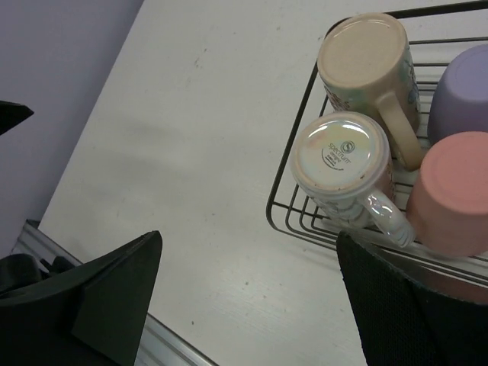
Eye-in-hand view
Q: If someone behind the camera can't find the salmon-red cup at <447, 201>, should I say check to the left or right of the mug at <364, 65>?
A: Right
Q: Once the picture is given a quarter turn to the right, is the salmon-red cup at <447, 201> positioned higher or lower than the mug?
A: Lower
